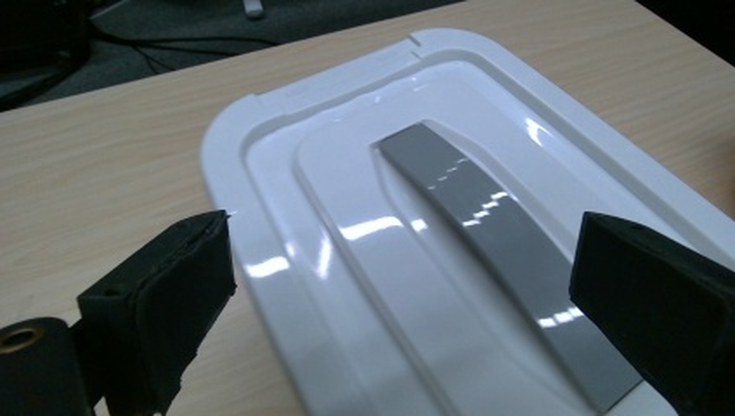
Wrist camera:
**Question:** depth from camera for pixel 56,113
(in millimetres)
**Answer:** about 360 mm

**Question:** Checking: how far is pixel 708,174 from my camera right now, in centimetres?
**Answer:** about 33.0 cm

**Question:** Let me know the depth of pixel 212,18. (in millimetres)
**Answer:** about 1534 mm

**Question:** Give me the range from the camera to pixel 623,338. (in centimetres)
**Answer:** about 7.7 cm

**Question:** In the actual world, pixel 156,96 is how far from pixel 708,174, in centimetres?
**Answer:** about 52.1 cm

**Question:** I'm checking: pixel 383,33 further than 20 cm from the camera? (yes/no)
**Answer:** yes

